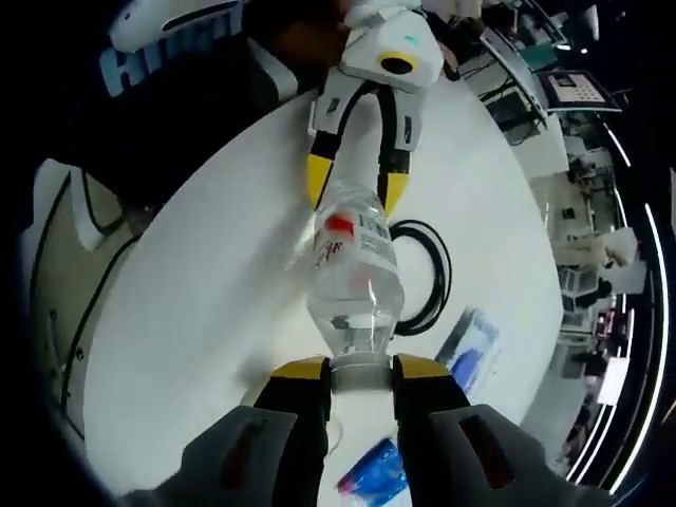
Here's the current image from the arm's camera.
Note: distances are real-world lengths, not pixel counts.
Operator: Give an estimate of the distance between pixel (348, 439) and pixel (303, 232). Answer in a sentence.
Robot: Pixel (303, 232) lies at a distance from pixel (348, 439) of about 25.7 centimetres.
Operator: Compare pixel (400, 338) with pixel (482, 227): which one is closer to the camera? Answer in a sentence.
Robot: Checking pixel (400, 338) against pixel (482, 227), the one with less depth is pixel (400, 338).
Operator: Which one is deeper in the image, pixel (226, 363) or pixel (348, 439)? Answer in a sentence.
Robot: Between pixel (348, 439) and pixel (226, 363), the one lying at greater depth is pixel (348, 439).
Operator: Camera distance of pixel (378, 369)? Answer in a sentence.
Robot: The image puts pixel (378, 369) at a depth of 9.1 centimetres.
Operator: distance between pixel (378, 369) and pixel (482, 227)? Answer in a sentence.
Robot: Measured in 3D, the distance from pixel (378, 369) to pixel (482, 227) is 33.2 centimetres.
Operator: Of pixel (303, 232) and pixel (480, 175), is the latter farther from the camera?
Robot: Yep
Operator: How far from pixel (400, 338) is pixel (480, 175)? Answer in a sentence.
Robot: Taking depth into account, pixel (480, 175) and pixel (400, 338) are 31.4 centimetres apart.
